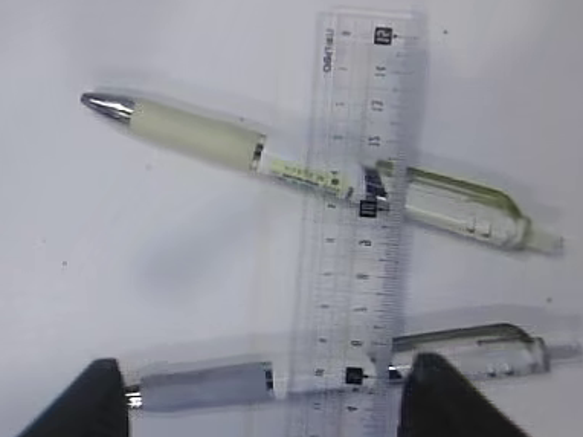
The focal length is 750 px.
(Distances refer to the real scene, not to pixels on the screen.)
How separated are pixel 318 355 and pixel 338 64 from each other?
0.087 m

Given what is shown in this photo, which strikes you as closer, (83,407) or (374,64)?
(83,407)

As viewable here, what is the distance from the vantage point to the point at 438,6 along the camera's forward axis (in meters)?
0.232

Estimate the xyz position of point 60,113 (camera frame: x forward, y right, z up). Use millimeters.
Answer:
(231, -72, 32)

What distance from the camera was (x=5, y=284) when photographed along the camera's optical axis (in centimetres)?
23.3

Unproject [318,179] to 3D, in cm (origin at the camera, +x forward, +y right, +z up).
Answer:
(22.4, 0.8, 1.2)

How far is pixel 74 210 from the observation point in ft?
0.763

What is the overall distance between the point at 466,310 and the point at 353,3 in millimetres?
102

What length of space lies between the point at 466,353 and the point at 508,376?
19 mm

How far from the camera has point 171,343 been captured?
0.236 meters

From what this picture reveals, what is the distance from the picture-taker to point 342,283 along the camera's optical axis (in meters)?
0.227

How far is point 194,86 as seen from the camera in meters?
0.231

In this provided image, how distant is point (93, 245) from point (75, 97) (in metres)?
0.046

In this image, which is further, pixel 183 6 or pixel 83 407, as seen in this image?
pixel 183 6

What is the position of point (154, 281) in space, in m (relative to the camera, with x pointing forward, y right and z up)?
(0.234, -0.043, -0.020)

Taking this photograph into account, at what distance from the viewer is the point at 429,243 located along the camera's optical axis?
236 millimetres

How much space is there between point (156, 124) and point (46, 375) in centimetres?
8.7

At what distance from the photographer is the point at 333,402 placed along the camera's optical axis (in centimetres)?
23.4

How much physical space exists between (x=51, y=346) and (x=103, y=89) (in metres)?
0.082

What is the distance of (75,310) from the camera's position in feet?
0.769

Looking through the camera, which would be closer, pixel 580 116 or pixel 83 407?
pixel 83 407
